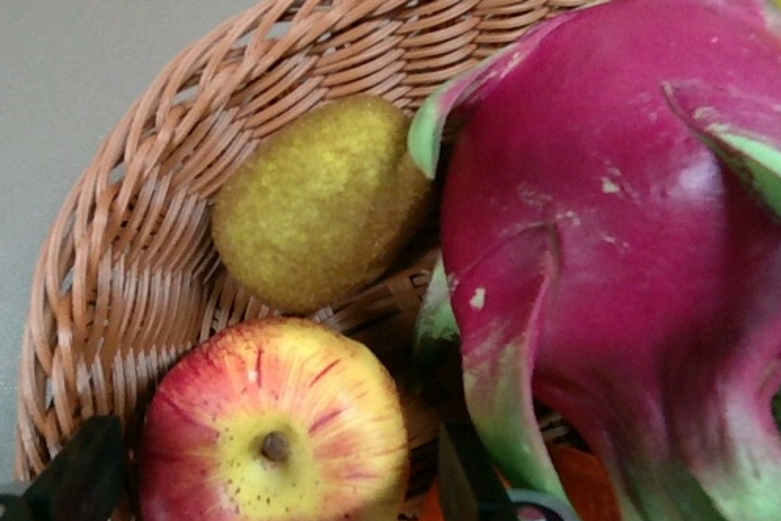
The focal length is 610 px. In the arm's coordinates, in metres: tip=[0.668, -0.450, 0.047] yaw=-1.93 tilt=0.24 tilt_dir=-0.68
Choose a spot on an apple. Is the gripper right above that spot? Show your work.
Apple: at (272, 460)
Going straight down, the gripper lands at: (280, 461)
Error right in the image ≈ -0.002 m
Error up in the image ≈ 0.006 m
Image right, in the arm's axes = (cos(yaw), sin(yaw)) = (cos(-1.93), sin(-1.93)) = (-0.352, -0.936)
Image up, in the arm's axes = (-sin(yaw), cos(yaw)) = (0.936, -0.352)
Move = error right * image right + error up * image up = -0.002 * (-0.352, -0.936) + 0.006 * (0.936, -0.352) = (0.006, 0.000) m
New position = tip + move = (0.668, -0.450) + (0.006, 0.000) = (0.674, -0.450) m
Distance to move = sqrt(0.006^2 + 0.000^2) = 0.006 m
Lined up (within 0.02 m)? 0.006 < 0.02, so yes
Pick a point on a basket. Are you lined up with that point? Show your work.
Basket: at (110, 305)
Going straight down, the gripper lands at: (280, 461)
Error right in the image ≈ -0.044 m
Error up in the image ≈ 0.042 m
Image right, in the arm's axes = (cos(yaw), sin(yaw)) = (cos(-1.93), sin(-1.93)) = (-0.352, -0.936)
Image up, in the arm's axes = (-sin(yaw), cos(yaw)) = (0.936, -0.352)
Move = error right * image right + error up * image up = -0.044 * (-0.352, -0.936) + 0.042 * (0.936, -0.352) = (0.055, 0.026) m
New position = tip + move = (0.668, -0.450) + (0.055, 0.026) = (0.723, -0.424) m
Distance to move = sqrt(0.055^2 + 0.026^2) = 0.061 m
Lined up (within 0.02 m)? 0.061 >= 0.02, so no
